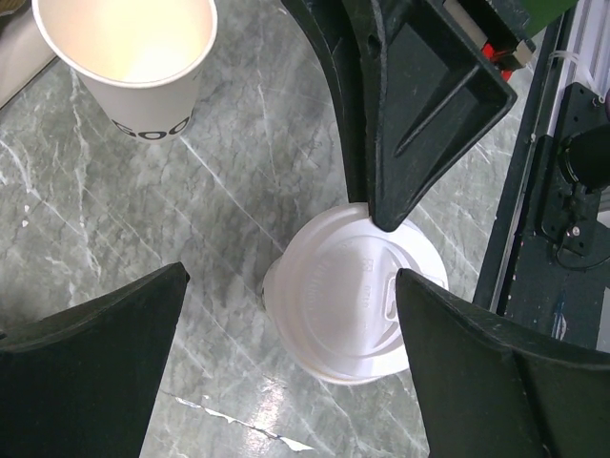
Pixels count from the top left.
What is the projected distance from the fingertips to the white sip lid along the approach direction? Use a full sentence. The white sip lid lies ahead of the gripper tips, along the gripper axis, by 0.007 m.
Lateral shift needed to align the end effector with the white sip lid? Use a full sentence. With respect to the gripper tips, the lateral displacement of the white sip lid is 0.018 m right.
